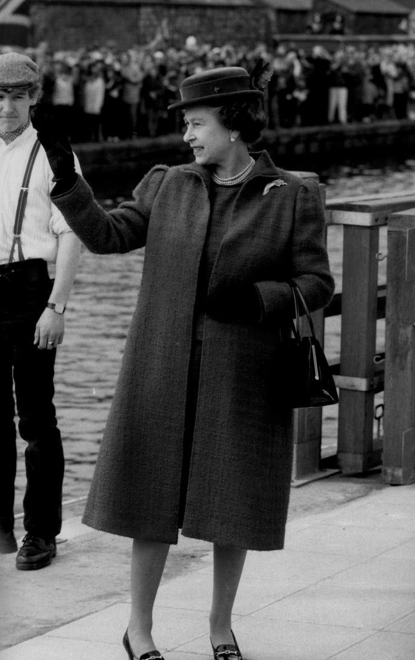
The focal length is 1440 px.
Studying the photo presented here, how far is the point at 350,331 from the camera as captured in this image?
6.06 m

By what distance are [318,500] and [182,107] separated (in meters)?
2.48

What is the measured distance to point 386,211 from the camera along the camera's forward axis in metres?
6.01

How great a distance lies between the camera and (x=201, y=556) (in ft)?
16.5

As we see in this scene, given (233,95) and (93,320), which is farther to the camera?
(93,320)

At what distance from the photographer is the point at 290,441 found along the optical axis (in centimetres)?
373

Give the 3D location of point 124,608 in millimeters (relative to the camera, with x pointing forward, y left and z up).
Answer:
(4225, 243, -814)

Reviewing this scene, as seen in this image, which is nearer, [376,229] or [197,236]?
[197,236]

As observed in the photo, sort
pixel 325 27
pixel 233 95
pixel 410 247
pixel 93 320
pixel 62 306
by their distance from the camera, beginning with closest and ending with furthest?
pixel 233 95
pixel 62 306
pixel 410 247
pixel 93 320
pixel 325 27

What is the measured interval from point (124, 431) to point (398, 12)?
175 ft

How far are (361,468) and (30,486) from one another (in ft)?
6.04

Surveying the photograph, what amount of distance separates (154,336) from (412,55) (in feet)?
133

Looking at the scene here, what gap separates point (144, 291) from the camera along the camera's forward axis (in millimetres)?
3659

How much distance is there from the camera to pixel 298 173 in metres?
5.62

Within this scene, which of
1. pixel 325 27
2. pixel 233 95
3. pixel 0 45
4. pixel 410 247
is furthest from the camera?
pixel 325 27

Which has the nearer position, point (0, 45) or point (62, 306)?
point (62, 306)

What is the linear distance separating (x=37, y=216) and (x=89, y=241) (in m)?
1.05

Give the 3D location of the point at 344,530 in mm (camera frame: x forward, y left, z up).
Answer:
(5165, -492, -718)

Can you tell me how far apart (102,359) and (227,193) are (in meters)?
6.43

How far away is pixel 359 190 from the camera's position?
83.8 feet

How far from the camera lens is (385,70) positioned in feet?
133

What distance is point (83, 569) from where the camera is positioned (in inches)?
189

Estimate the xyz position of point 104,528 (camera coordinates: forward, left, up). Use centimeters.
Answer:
(362, 26, -50)
